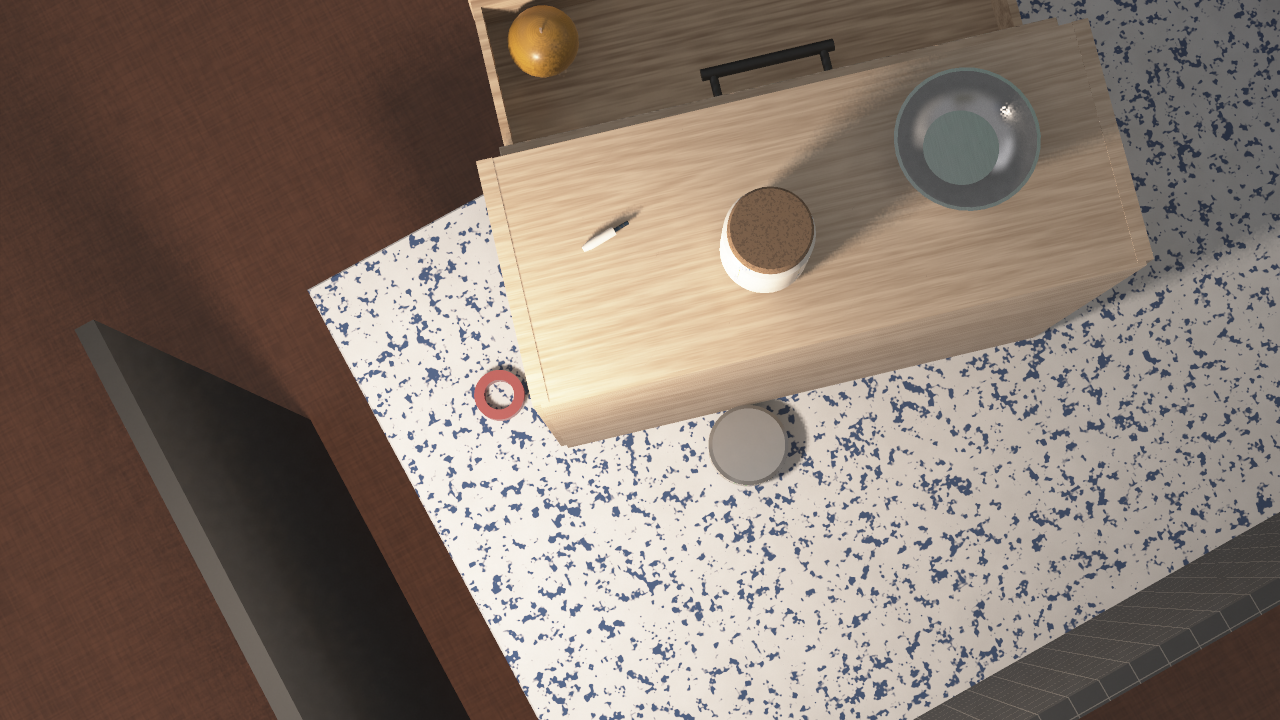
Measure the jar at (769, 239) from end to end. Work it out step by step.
Real span ≈ 7.1 cm
Endpoints: (723, 228), (811, 250)
Span in pixels = √((811 - 723)² + (250 - 228)²) = 91 px
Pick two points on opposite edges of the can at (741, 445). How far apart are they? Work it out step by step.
Real span ≈ 8.4 cm
Endpoints: (708, 445), (788, 445)
Span in pixels = 788 - 708 = 80 px
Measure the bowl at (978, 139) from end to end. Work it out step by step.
Real span ≈ 11.9 cm
Endpoints: (894, 139), (1040, 139)
Span in pixels = 1040 - 894 = 146 px
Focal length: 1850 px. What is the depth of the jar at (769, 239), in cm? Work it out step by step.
Depth = focal length × real span / span in pixels = 1850 × 7.1 / 91 = 144.3 cm
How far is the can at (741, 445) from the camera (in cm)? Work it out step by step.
Depth = focal length × real span / span in pixels = 1850 × 8.4 / 80 = 194.2 cm
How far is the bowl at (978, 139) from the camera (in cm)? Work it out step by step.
Depth = focal length × real span / span in pixels = 1850 × 11.9 / 146 = 150.8 cm
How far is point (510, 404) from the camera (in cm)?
197.5
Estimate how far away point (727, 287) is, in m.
1.54
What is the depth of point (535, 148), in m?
1.55
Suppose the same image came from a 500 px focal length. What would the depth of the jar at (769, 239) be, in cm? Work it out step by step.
Depth = focal length × real span / span in pixels = 500 × 7.1 / 91 = 39.0 cm
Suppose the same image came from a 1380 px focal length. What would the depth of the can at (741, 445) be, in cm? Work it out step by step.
Depth = focal length × real span / span in pixels = 1380 × 8.4 / 80 = 144.9 cm
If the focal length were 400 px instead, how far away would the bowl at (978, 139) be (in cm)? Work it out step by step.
Depth = focal length × real span / span in pixels = 400 × 11.9 / 146 = 32.6 cm
